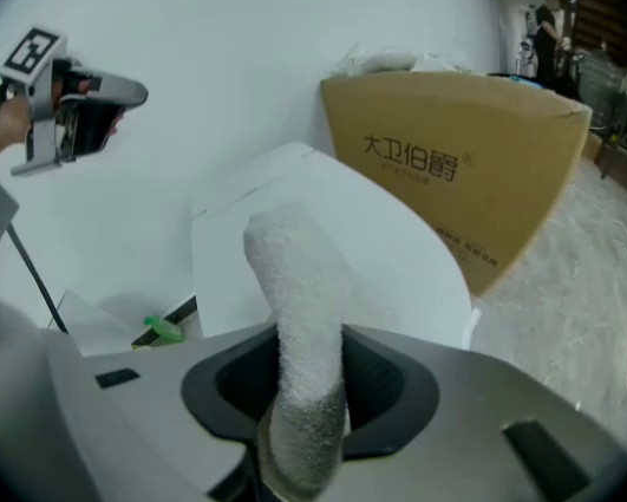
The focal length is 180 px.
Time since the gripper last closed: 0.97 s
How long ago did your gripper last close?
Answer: My gripper last closed 0.97 s ago.
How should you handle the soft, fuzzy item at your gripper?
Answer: Grip it firmly enough that it doesn't slip, and move it slowly so it doesn't snag.
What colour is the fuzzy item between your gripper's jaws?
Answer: White or light grey
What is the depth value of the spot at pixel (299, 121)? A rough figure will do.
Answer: 0.61 m.
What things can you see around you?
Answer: A fuzzy white item, a cardboard box, a white surface, a hand-held gripper, a green object and a person
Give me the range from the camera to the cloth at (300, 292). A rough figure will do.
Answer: 0.11 m.
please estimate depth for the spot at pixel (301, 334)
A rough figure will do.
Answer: 0.10 m.
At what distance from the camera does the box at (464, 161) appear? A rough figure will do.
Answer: 0.32 m.
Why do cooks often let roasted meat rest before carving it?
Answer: Resting helps the meat hold on to its juices, so less runs out when it is cut.
